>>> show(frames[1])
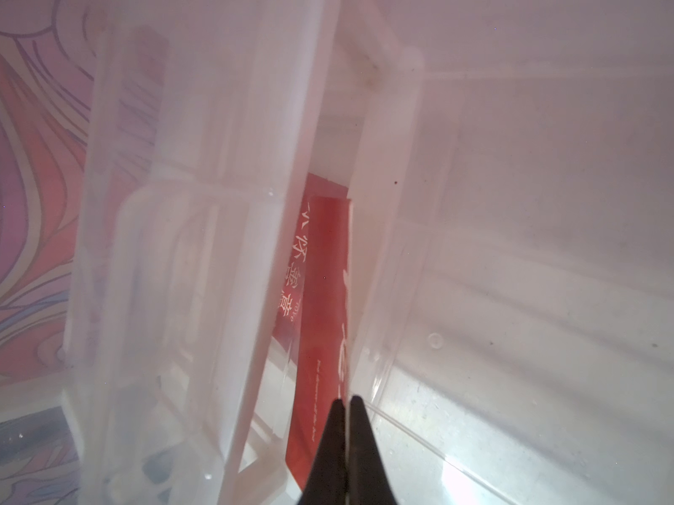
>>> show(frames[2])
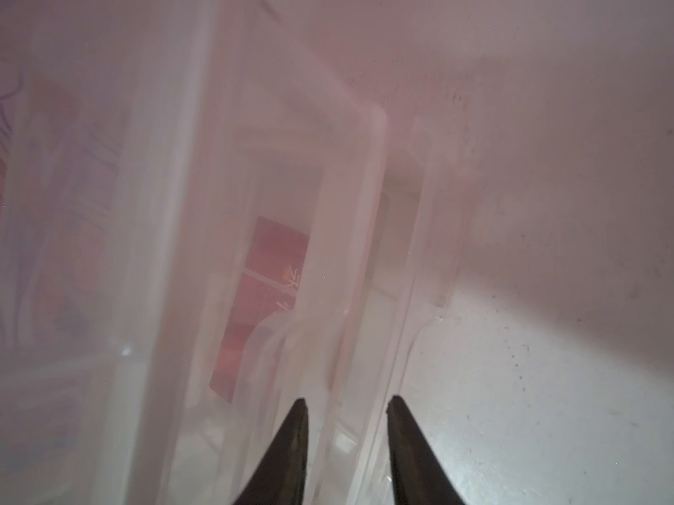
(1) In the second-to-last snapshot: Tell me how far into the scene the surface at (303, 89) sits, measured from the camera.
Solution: 7.5 cm
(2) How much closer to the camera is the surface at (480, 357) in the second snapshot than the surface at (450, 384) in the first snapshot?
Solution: 4.1 cm
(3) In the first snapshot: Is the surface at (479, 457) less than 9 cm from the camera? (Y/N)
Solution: N
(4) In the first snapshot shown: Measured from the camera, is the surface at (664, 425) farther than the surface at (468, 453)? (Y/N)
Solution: N
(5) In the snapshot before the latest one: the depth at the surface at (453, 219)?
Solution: 18.5 cm
